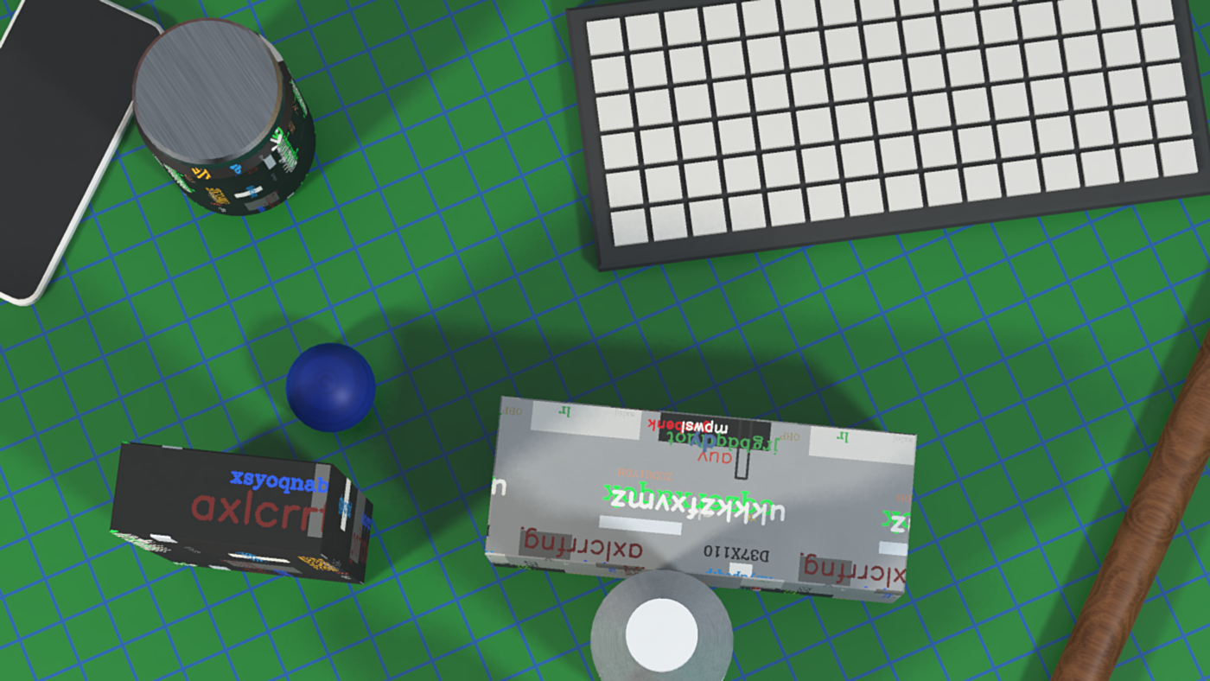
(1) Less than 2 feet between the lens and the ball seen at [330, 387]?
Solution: no
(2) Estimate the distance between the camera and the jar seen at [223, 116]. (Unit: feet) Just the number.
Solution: 4
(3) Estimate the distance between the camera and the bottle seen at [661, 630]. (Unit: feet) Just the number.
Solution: 4
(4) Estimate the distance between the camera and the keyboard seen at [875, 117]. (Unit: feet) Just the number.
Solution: 5
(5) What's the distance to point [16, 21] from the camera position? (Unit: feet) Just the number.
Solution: 5
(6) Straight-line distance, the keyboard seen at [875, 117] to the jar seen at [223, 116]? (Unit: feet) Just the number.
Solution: 1
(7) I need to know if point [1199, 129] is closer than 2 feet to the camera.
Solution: no
